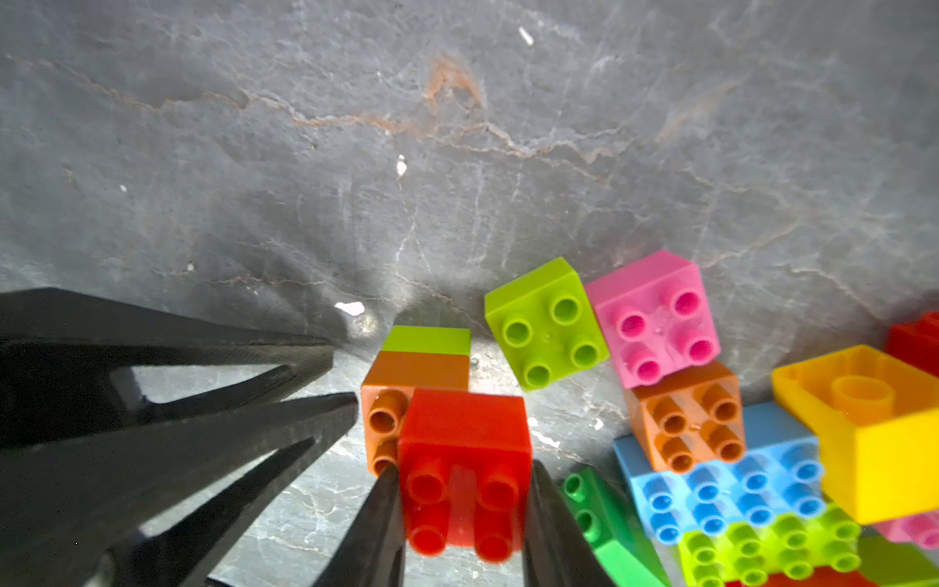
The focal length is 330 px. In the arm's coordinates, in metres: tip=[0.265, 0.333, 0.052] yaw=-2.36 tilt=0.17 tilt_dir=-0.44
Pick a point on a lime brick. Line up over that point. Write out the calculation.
Lime brick: at (409, 339)
Spot straight below the gripper: (462, 479)
Error right in the image ≈ -0.021 m
Error up in the image ≈ 0.027 m
Image right, in the arm's axes = (cos(yaw), sin(yaw)) = (cos(-2.36), sin(-2.36)) = (-0.710, -0.704)
Image up, in the arm's axes = (-sin(yaw), cos(yaw)) = (0.704, -0.710)
Move = error right × image right + error up × image up = -0.021 × (-0.710, -0.704) + 0.027 × (0.704, -0.710) = (0.034, -0.004) m
Goal = tip + move = (0.265, 0.333) + (0.034, -0.004) = (0.299, 0.329) m
Distance to move = √(0.034² + (-0.004)²) = 0.034 m
Lined up to begin with (within 0.02 m)? 0.034 ≥ 0.02, so no
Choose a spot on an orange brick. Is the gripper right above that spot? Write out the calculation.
Orange brick: at (686, 412)
Spot straight below the gripper: (462, 479)
Error right in the image ≈ 0.077 m
Error up in the image ≈ 0.007 m
Image right, in the arm's axes = (cos(yaw), sin(yaw)) = (cos(-2.36), sin(-2.36)) = (-0.710, -0.704)
Image up, in the arm's axes = (-sin(yaw), cos(yaw)) = (0.704, -0.710)
Move = error right × image right + error up × image up = 0.077 × (-0.710, -0.704) + 0.007 × (0.704, -0.710) = (-0.050, -0.059) m
Goal = tip + move = (0.265, 0.333) + (-0.050, -0.059) = (0.215, 0.274) m
Distance to move = √((-0.050)² + (-0.059)²) = 0.077 m
Lined up (within 0.02 m)? 0.077 ≥ 0.02, so no
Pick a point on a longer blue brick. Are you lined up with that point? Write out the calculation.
Longer blue brick: at (722, 494)
Spot straight below the gripper: (462, 479)
Error right in the image ≈ 0.096 m
Error up in the image ≈ -0.027 m
Image right, in the arm's axes = (cos(yaw), sin(yaw)) = (cos(-2.36), sin(-2.36)) = (-0.710, -0.704)
Image up, in the arm's axes = (-sin(yaw), cos(yaw)) = (0.704, -0.710)
Move = error right × image right + error up × image up = 0.096 × (-0.710, -0.704) + (-0.027) × (0.704, -0.710) = (-0.087, -0.048) m
Goal = tip + move = (0.265, 0.333) + (-0.087, -0.048) = (0.178, 0.285) m
Distance to move = √((-0.087)² + (-0.048)²) = 0.099 m
Lined up (within 0.02 m)? 0.099 ≥ 0.02, so no
